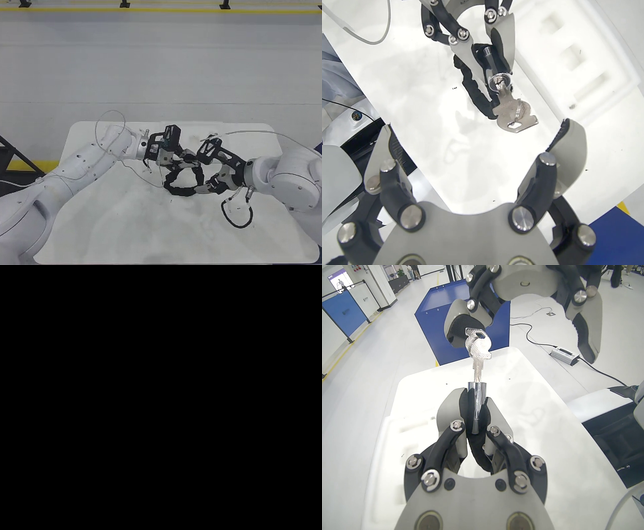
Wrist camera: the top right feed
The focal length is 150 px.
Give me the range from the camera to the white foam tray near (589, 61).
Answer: Estimated at 33.8 cm.
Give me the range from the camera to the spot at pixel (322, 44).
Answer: Estimated at 45.4 cm.
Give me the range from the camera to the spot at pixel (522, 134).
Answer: Estimated at 39.7 cm.
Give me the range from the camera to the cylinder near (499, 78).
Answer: Estimated at 12.9 cm.
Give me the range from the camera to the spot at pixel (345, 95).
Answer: Estimated at 58.3 cm.
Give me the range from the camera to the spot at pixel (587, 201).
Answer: Estimated at 43.3 cm.
